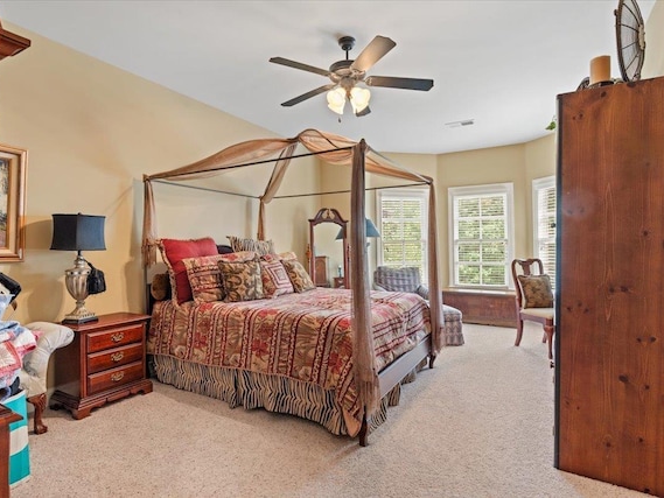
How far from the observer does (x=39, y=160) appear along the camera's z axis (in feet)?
9.26

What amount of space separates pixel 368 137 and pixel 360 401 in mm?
4070

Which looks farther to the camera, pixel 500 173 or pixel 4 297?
pixel 500 173

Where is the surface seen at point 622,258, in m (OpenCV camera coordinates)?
(1.43, 0.05, 1.88)

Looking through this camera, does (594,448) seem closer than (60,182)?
Yes

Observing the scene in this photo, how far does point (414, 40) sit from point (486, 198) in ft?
12.3

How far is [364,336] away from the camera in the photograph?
229cm

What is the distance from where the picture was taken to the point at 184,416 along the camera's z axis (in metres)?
2.66

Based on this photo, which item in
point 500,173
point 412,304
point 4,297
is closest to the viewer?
point 4,297

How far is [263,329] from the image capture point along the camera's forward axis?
8.93 ft

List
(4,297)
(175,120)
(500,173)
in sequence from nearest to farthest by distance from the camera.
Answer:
1. (4,297)
2. (175,120)
3. (500,173)

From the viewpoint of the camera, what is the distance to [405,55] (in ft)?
10.3

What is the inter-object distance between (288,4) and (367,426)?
9.00 ft

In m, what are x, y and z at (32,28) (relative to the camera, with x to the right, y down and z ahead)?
(-2.19, -1.61, 2.74)

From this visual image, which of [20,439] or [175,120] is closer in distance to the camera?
[20,439]

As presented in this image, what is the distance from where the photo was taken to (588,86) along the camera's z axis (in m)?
2.11

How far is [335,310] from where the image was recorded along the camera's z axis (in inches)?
110

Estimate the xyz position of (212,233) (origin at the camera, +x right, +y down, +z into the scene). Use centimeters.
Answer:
(-136, -17, 430)

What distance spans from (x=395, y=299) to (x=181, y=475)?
1982 millimetres

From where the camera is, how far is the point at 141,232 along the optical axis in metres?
3.57

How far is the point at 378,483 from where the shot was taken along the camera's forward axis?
1.92 m

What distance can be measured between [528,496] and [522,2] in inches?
114

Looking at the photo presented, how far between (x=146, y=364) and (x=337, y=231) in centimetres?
364
